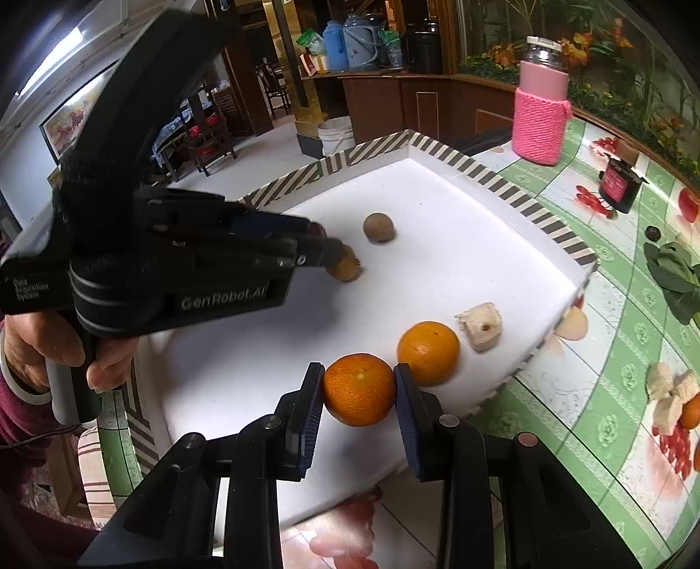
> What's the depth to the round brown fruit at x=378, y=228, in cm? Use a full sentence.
The round brown fruit at x=378, y=228 lies at roughly 19.1 cm from the camera.
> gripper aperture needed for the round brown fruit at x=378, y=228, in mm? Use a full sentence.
The breadth of the round brown fruit at x=378, y=228 is about 22 mm.
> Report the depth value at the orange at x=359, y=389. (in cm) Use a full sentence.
Looking through the camera, the orange at x=359, y=389 is about 10.3 cm away.
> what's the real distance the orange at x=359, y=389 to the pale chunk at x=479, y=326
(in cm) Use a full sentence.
The distance from the orange at x=359, y=389 to the pale chunk at x=479, y=326 is 7.5 cm.
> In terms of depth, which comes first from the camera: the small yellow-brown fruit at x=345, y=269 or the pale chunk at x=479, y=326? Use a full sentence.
Of the pale chunk at x=479, y=326 and the small yellow-brown fruit at x=345, y=269, the one nearer the lens is the pale chunk.
